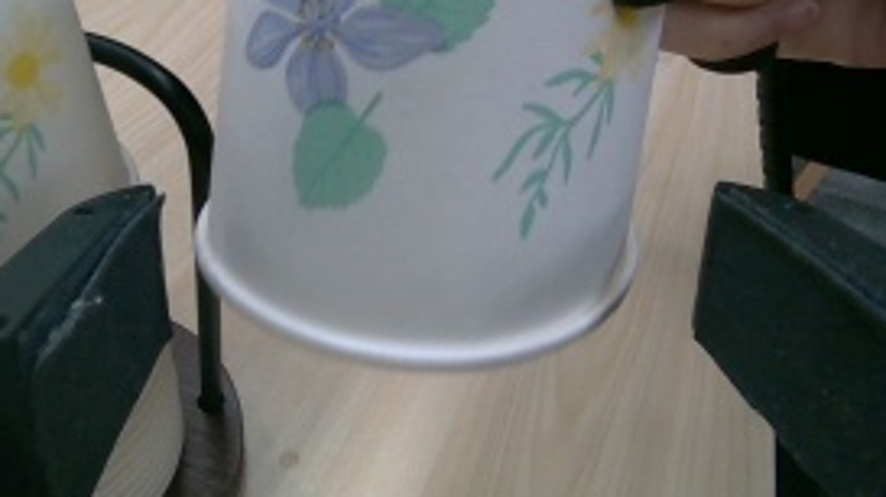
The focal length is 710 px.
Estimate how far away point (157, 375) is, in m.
0.181
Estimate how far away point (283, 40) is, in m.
0.083
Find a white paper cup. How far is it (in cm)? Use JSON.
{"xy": [413, 232], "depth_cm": 8.4}
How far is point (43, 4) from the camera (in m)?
0.111
